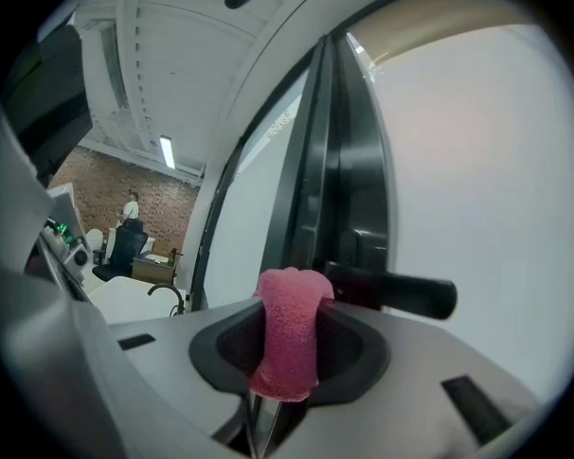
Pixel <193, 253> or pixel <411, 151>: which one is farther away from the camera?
pixel <193, 253>
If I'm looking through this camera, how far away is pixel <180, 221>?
336.1 cm
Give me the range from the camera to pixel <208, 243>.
163.2 cm
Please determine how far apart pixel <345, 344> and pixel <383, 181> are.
17.9 cm
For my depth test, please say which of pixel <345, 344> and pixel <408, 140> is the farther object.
pixel <408, 140>
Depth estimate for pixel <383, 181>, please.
15.6 cm
